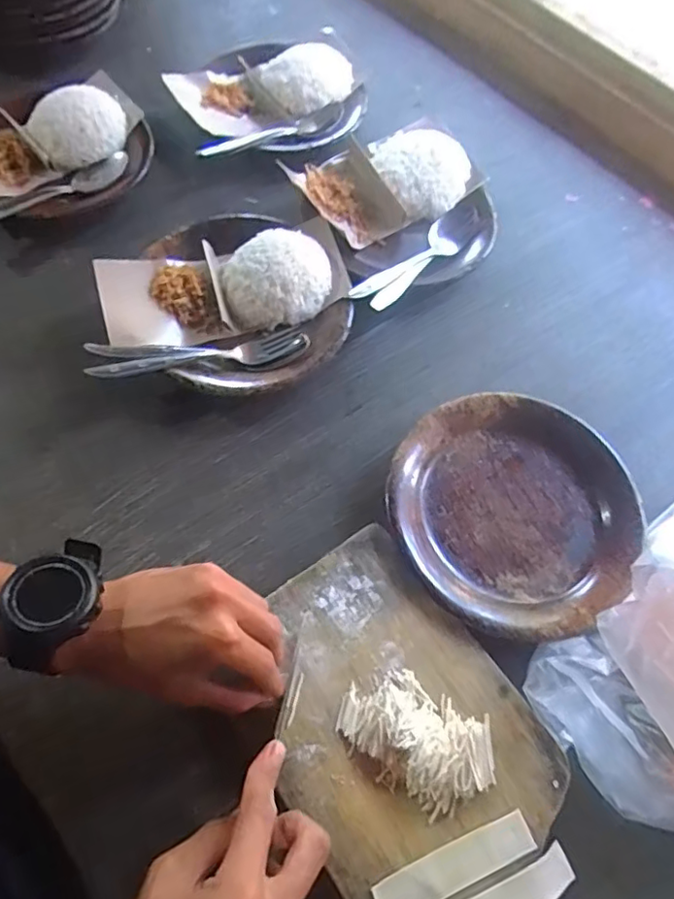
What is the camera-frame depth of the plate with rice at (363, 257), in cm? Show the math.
Opposite edges: (278, 160), (379, 311)
Physical span across the view ≈ 17.8 cm
Span in pixels = √((379 − 278)² + (311 − 160)²) = 182 px
Focal length ≈ 580 px
Distance = focal length × physical span ÷ span in pixels = 580 × 17.8 ÷ 182 = 56.7 cm
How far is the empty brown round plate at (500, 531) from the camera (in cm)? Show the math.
Opposite edges: (388, 517), (645, 517)
Physical span across the view ≈ 19.8 cm
Span in pixels = 645 − 388 = 257 px
Distance = focal length × physical span ÷ span in pixels = 580 × 19.8 ÷ 257 = 44.7 cm
